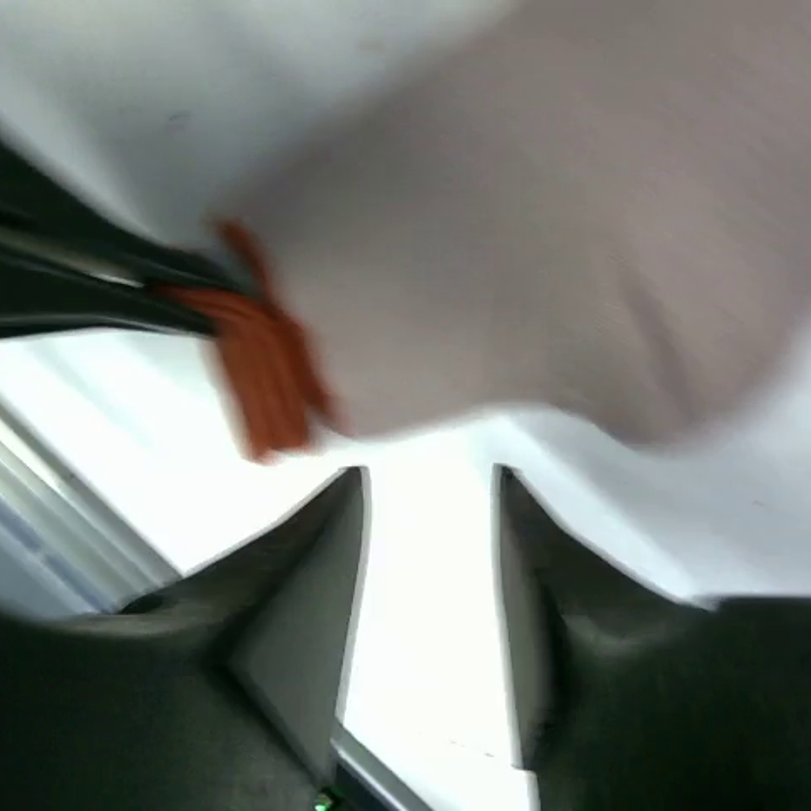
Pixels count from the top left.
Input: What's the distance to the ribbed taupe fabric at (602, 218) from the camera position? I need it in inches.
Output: ~5.7 inches
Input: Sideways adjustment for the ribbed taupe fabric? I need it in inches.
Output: Right 1.5 inches
